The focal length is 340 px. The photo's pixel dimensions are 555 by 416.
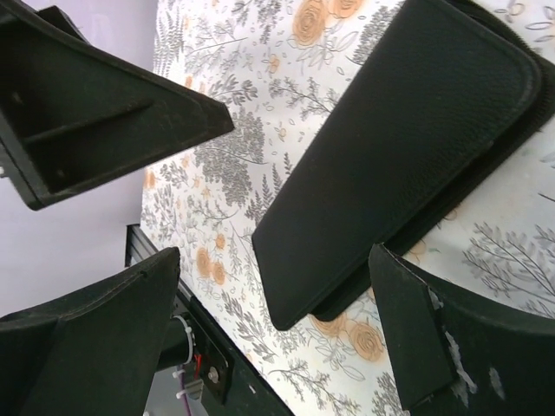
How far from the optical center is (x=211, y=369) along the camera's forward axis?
0.422 m

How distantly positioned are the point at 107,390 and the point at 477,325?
89mm

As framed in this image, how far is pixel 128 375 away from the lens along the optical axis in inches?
3.87

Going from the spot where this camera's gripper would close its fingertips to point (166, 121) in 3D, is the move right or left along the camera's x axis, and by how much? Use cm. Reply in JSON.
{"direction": "left", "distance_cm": 4.6}

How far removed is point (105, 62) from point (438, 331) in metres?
0.144

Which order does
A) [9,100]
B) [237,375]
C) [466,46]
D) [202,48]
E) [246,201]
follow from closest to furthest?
1. [9,100]
2. [466,46]
3. [246,201]
4. [237,375]
5. [202,48]

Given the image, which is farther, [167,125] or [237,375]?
[237,375]

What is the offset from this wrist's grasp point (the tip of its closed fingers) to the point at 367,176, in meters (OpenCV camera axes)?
(0.054, -0.040, 0.050)

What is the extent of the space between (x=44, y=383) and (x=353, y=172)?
18.0 cm

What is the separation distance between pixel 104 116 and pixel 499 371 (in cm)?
14.5

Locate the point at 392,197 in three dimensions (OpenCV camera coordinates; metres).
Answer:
(0.062, -0.008, 0.183)

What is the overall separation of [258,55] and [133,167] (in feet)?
0.776

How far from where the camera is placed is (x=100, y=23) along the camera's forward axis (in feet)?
1.765

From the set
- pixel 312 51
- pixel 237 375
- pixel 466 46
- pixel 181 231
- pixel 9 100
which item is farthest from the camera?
pixel 181 231

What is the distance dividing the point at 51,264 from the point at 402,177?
0.665 m

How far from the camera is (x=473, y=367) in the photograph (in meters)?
0.071

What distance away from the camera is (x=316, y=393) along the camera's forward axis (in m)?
0.286

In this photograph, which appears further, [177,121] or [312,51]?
[312,51]

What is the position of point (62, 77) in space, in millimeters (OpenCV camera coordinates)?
(-81, -51, 127)

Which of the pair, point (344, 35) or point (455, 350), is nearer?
point (455, 350)

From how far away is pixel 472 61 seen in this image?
15.2cm

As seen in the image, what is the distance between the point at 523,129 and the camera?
15.6 centimetres

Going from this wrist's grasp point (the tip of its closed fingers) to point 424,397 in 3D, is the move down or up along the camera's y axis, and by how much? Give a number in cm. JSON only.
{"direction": "down", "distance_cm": 3.3}

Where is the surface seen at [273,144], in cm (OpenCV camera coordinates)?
(-0.4, -6.3, 31.9)

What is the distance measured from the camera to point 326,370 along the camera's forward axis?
0.277m

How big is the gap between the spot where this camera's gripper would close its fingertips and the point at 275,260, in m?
0.120

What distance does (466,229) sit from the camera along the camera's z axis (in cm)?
18.8
